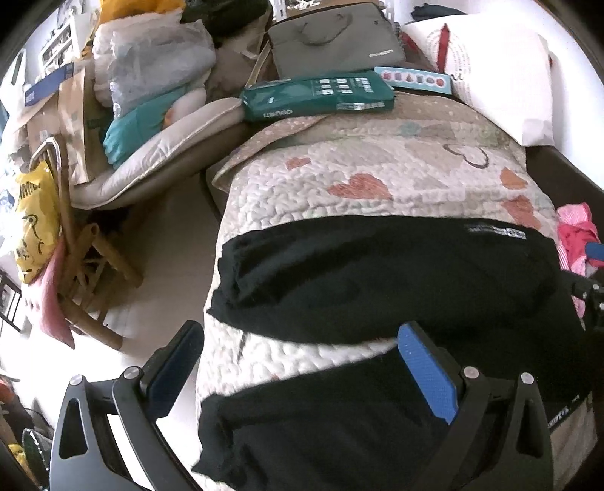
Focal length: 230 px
The straight-line distance between the point at [284, 265] and the green package @ [317, 94] is 0.379m.
The straight-line distance between the point at [271, 59] and the point at [399, 221] is 0.675m.
The straight-line distance between the point at [170, 215] and the point at [126, 365] is 0.661m.
The straight-line distance between the point at [383, 222] and the point at [151, 275] is 0.802m.
The estimated depth of the green package @ [317, 94] from the camera is 0.399m.
The point at [284, 265] sits 0.251m from the camera.
Depth-wise, of the point at [151, 275] and the point at [383, 222], the nearer is the point at [383, 222].
From the lens, the point at [271, 59] is about 0.546m away.
